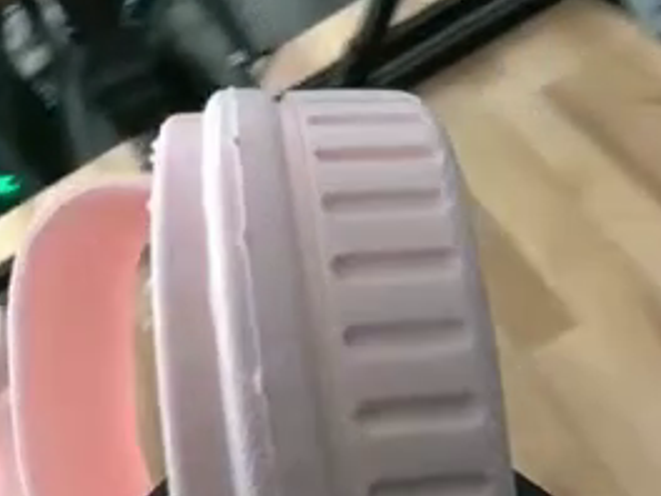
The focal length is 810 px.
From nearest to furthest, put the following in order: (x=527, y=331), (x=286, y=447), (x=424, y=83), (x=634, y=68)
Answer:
(x=286, y=447), (x=527, y=331), (x=634, y=68), (x=424, y=83)

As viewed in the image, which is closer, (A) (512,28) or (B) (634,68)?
(B) (634,68)

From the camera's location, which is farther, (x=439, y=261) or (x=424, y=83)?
(x=424, y=83)

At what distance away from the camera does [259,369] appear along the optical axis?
65 millimetres

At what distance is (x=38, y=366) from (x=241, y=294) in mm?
114

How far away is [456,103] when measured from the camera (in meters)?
0.724

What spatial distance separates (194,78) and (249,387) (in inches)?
26.85

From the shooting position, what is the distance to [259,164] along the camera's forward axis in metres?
0.076

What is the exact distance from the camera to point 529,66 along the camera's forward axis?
2.357ft

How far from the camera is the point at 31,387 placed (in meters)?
0.165

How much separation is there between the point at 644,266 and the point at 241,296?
0.512 meters

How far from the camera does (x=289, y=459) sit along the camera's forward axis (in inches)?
2.49

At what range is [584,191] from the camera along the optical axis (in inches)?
23.58

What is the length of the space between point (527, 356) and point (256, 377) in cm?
48.1

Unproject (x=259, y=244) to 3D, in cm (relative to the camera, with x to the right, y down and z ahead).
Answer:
(-0.6, 0.0, 7.0)

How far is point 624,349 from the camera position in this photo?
0.502 meters

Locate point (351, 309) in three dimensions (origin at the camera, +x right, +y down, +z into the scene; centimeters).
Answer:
(0.2, 0.5, 6.9)

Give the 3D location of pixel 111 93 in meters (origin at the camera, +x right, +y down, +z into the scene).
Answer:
(-0.191, -0.133, 0.700)

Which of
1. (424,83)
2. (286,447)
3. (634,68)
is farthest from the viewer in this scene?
(424,83)

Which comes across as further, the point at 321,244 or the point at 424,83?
the point at 424,83

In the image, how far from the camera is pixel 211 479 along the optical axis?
65 millimetres

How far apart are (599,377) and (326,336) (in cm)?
46.2

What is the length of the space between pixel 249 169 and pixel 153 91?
2.155 ft
